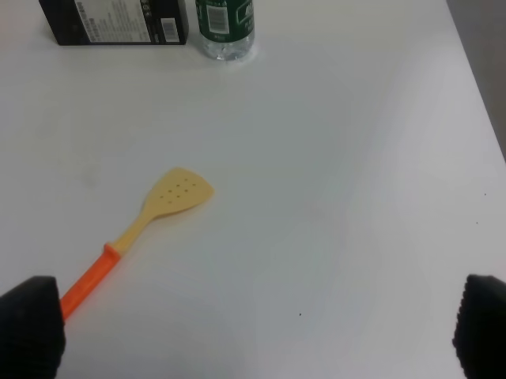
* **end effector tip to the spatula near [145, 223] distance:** 31.0 centimetres
